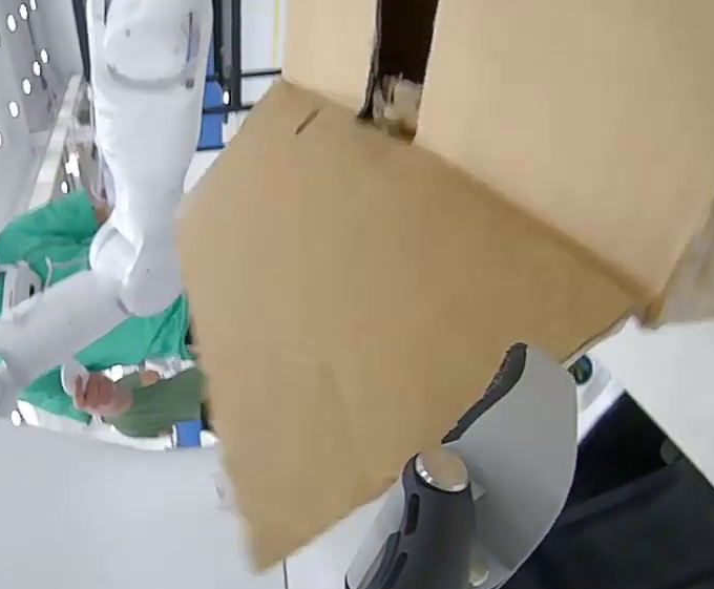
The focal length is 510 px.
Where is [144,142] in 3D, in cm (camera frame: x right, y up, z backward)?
(-21.9, 15.8, -48.7)

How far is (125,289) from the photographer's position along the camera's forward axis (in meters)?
0.59

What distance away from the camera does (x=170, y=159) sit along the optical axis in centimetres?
51.2

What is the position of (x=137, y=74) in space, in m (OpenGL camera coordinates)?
(-0.204, 0.208, -0.439)

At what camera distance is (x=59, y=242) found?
927 mm

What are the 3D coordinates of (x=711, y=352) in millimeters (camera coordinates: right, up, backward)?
(169, -29, -289)

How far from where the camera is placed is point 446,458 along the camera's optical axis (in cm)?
9.0

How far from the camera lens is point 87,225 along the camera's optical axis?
3.123 ft

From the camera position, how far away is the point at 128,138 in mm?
480

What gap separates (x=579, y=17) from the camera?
5.47 inches

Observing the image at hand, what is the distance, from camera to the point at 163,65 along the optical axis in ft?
1.45

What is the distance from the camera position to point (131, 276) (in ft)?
1.92
